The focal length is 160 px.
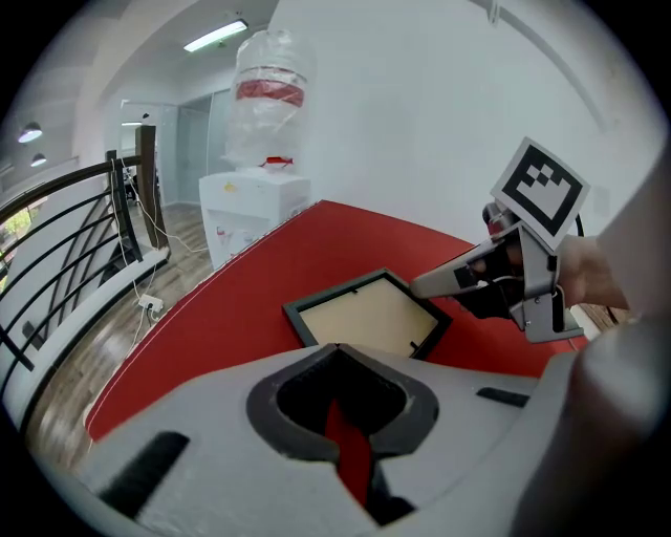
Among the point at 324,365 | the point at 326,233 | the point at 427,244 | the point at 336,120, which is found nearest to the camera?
the point at 324,365

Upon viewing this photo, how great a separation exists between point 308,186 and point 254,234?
30.2 cm

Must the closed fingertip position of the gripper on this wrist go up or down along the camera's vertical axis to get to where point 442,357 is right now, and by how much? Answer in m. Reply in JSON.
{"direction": "down", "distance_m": 0.038}

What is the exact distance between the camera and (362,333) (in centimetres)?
13.6

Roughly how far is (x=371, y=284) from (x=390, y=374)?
13.5 cm

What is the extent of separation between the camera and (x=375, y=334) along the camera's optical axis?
137 millimetres

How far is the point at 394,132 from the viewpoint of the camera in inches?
19.16

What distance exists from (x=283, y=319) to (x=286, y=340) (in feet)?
0.076

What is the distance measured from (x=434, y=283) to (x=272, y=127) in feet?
1.674

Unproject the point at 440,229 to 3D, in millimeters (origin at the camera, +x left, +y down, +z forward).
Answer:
(-483, -179, 644)

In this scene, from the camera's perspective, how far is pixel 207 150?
2.245 m

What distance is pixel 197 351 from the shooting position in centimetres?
9.4

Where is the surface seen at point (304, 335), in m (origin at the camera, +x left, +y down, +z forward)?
(0.026, 0.055, 0.123)

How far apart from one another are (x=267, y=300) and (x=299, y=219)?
10.91 inches

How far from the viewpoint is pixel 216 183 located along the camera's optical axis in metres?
0.359

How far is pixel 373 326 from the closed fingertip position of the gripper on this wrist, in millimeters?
44

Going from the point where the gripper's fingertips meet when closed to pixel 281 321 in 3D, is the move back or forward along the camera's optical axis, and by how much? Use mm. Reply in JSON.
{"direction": "forward", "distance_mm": 31}

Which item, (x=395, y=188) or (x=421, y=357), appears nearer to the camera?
(x=421, y=357)

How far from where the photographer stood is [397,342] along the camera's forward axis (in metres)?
0.133

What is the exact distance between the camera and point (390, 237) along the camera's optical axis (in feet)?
1.346

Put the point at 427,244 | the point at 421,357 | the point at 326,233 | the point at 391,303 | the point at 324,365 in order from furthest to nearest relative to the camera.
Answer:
the point at 427,244 > the point at 326,233 > the point at 391,303 > the point at 421,357 > the point at 324,365

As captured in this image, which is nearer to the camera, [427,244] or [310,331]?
[310,331]

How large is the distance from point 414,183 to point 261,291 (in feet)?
2.260

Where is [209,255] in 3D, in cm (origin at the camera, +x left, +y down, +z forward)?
(134.0, -13.2, 141.1)

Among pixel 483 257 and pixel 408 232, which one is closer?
pixel 483 257

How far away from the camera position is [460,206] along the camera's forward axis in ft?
1.886

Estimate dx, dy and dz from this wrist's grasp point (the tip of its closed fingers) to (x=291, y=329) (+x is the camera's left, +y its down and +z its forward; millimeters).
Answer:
(48, 3, 25)
